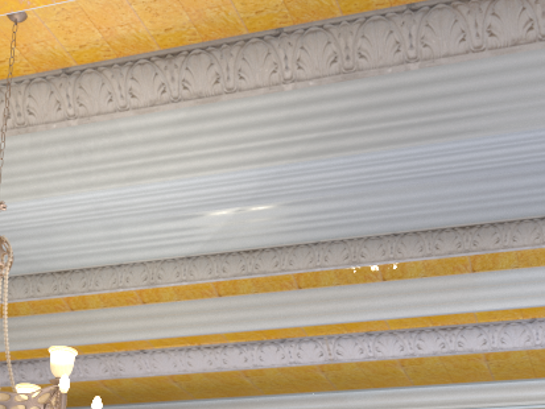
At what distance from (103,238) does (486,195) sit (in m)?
2.00

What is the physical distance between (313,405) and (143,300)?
1.18 meters

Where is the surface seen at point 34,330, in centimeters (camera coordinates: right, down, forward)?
(-133, 68, 636)

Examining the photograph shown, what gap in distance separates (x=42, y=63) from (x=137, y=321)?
137 centimetres

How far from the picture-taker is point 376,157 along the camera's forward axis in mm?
5472

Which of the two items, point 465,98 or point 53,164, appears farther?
point 53,164

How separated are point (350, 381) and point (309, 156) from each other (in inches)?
56.0

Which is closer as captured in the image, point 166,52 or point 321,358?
point 166,52

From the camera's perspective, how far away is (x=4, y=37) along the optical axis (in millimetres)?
5638

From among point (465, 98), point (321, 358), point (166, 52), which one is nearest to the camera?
point (465, 98)

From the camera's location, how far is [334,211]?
18.9ft

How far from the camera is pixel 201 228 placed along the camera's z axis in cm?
598

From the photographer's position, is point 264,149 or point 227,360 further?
point 227,360

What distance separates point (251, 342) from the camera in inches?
239

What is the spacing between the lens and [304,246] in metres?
5.84

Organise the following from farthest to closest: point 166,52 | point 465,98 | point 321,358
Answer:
1. point 321,358
2. point 166,52
3. point 465,98

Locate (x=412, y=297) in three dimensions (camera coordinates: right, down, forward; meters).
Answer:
(0.69, 0.45, 5.70)

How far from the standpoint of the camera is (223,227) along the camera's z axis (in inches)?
234

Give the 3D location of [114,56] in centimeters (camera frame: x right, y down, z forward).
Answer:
(-76, -67, 573)

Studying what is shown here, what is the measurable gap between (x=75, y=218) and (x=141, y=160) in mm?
584

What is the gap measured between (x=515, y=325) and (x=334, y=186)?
3.65ft

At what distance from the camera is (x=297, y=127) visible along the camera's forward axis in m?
5.52

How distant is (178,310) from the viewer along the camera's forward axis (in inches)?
240
